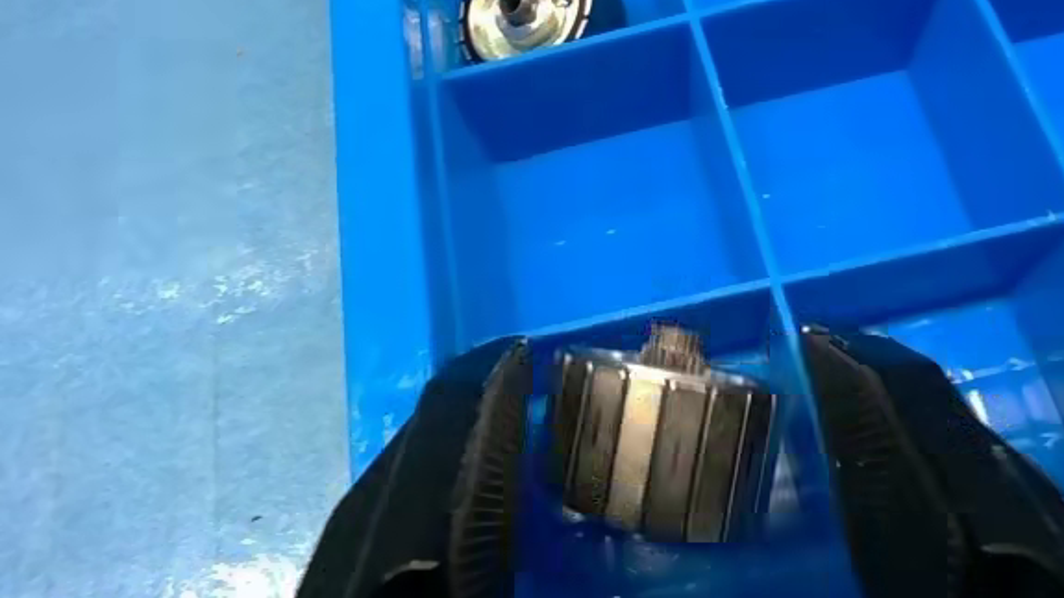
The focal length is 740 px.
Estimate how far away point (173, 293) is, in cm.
17.8
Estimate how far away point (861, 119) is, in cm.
15.7
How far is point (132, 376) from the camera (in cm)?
17.0
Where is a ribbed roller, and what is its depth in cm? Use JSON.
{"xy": [668, 439], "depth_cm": 10.5}
